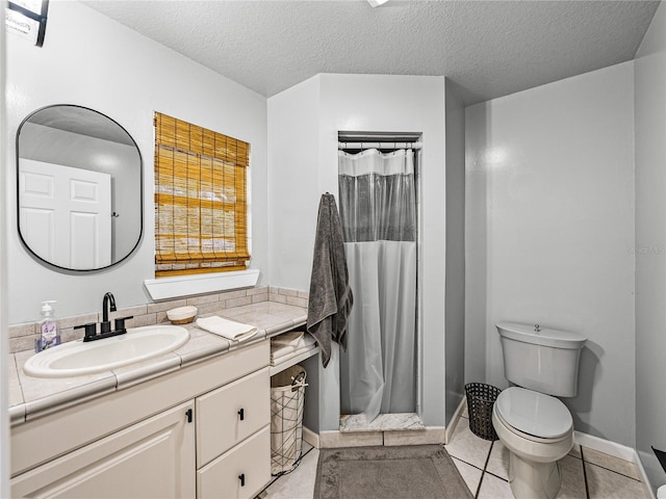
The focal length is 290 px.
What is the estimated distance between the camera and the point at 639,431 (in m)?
1.74

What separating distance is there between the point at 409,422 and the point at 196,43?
2676mm

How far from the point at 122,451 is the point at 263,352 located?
65cm

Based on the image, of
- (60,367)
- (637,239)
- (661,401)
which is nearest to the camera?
(60,367)

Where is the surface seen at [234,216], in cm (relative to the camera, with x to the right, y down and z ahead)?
(-69, -23, 208)

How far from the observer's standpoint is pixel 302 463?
1796mm

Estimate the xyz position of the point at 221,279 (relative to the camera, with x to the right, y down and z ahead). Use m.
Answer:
(-0.74, 0.20, 1.96)

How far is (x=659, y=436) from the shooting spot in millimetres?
1438

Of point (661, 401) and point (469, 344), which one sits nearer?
point (661, 401)

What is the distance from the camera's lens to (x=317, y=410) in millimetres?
1938

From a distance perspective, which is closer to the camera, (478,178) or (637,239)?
(637,239)

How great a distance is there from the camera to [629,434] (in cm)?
184

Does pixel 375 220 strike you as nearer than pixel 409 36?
No

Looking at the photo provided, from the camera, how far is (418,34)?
5.18ft

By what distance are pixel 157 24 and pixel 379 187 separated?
1506mm

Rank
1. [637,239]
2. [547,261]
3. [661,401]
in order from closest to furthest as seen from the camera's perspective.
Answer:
[661,401]
[637,239]
[547,261]

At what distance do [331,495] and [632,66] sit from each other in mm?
3054

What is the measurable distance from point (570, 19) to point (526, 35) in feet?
0.61

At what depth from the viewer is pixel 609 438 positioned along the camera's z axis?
1895mm

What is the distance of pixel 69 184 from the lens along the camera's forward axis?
1355mm

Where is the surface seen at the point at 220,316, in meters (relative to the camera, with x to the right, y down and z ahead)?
(-0.69, 0.41, 1.80)

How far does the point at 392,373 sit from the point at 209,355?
1.31 m

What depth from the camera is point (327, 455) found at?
1853 millimetres
